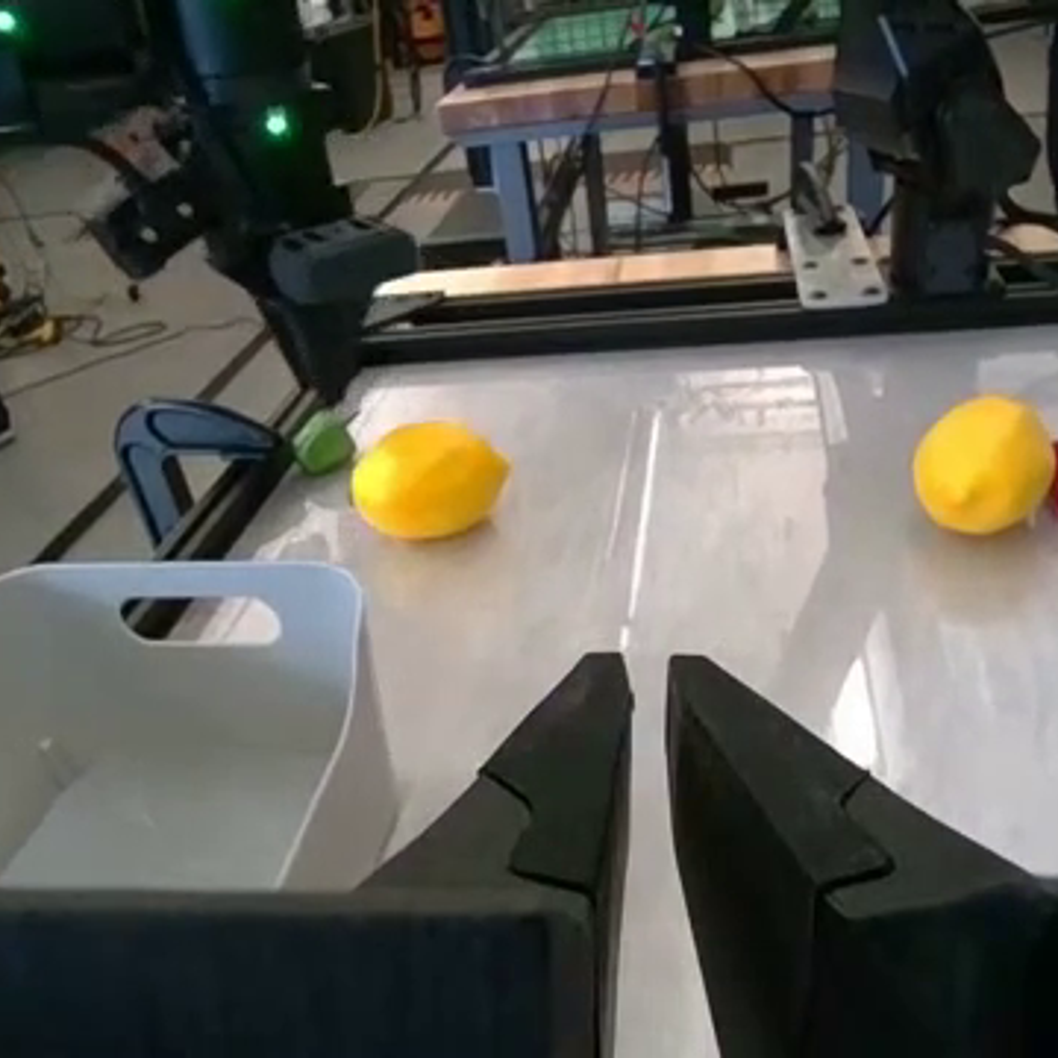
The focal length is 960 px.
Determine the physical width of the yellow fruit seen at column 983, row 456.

52 mm

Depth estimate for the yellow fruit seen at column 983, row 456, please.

363 mm

